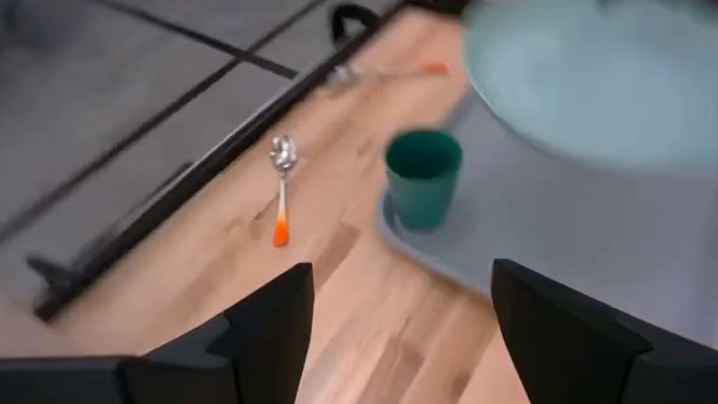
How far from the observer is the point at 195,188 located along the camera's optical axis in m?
0.531

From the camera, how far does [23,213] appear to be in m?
1.678

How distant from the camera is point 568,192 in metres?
0.469

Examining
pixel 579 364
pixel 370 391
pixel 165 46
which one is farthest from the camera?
pixel 165 46

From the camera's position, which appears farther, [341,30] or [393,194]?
[341,30]

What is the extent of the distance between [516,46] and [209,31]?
249.7 centimetres

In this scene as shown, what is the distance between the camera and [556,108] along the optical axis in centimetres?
34.4

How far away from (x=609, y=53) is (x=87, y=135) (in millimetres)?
2225

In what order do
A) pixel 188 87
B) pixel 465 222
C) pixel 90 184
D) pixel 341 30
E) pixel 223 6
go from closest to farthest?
pixel 465 222 < pixel 341 30 < pixel 90 184 < pixel 188 87 < pixel 223 6

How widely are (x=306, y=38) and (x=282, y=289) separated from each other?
2.461 m

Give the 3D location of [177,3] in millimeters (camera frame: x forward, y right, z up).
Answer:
(2722, -1236, 1352)

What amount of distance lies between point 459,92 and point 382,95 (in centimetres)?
11.8

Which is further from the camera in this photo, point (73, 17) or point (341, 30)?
point (73, 17)

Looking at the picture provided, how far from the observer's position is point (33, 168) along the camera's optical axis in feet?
6.028

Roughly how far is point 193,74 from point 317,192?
79.42 inches

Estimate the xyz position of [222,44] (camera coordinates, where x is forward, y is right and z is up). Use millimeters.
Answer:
(2358, -803, 925)

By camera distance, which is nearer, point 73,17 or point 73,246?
point 73,246

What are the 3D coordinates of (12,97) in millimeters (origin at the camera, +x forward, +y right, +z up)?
(2208, -1911, 575)

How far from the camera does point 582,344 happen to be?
6.7cm

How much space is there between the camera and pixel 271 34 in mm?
2367

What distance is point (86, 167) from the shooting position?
1811mm

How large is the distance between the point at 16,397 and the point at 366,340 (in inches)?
14.84

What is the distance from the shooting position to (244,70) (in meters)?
2.192
